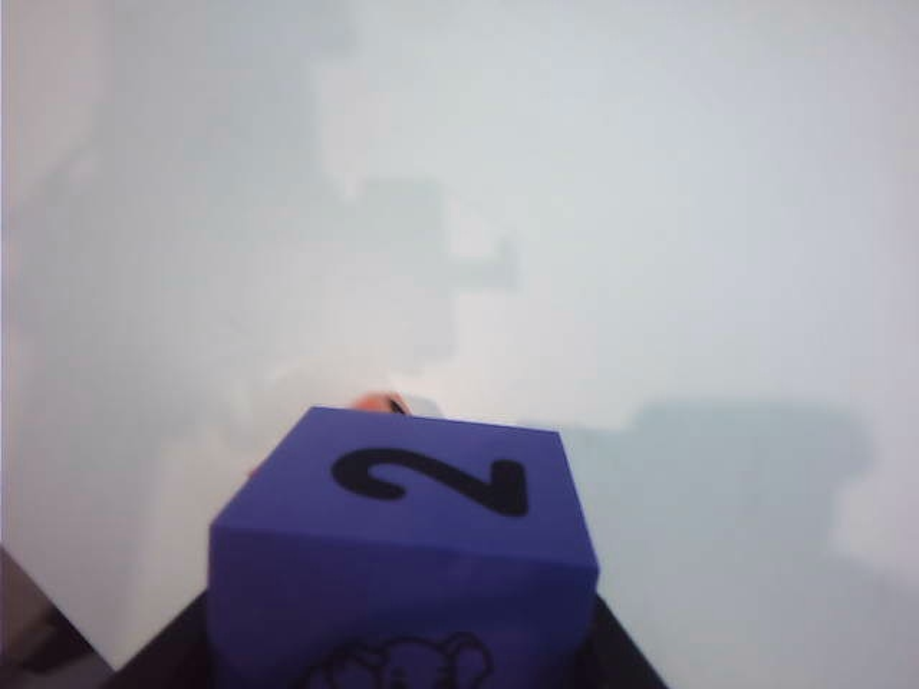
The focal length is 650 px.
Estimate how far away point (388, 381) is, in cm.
26.3
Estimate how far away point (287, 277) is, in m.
0.269
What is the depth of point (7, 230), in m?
0.283
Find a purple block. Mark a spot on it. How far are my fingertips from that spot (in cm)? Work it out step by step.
Where the fingertips would meet: pixel (406, 596), depth ≈ 9.6 cm
Purple block: pixel (397, 551), depth ≈ 8.4 cm
Forward = object depth − fingertip depth = 8.4 − 9.6 = -1.2 cm
Right of the fingertips ≈ 0.0 cm
Down from the fingertips ≈ -1.0 cm
Straight-line distance = √(forward² + right² + down²) = √((-1.2)² + 0.0² + (-1.0)²) = 1.6 cm
